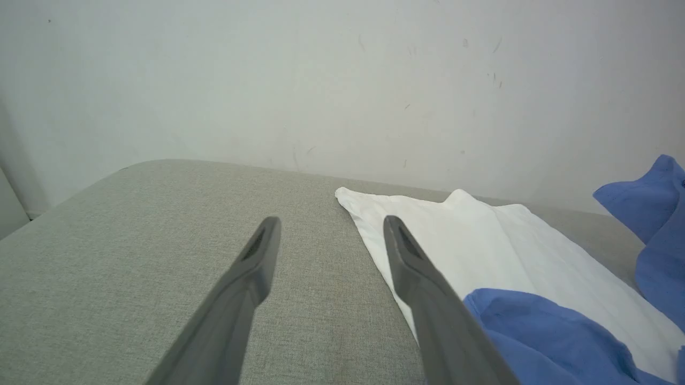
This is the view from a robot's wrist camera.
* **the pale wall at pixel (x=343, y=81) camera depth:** 52 centimetres
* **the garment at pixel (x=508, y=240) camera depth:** 31 centimetres
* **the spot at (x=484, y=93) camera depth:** 53 centimetres
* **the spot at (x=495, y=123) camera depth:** 55 centimetres
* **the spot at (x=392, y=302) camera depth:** 24 centimetres
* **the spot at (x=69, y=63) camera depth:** 50 centimetres
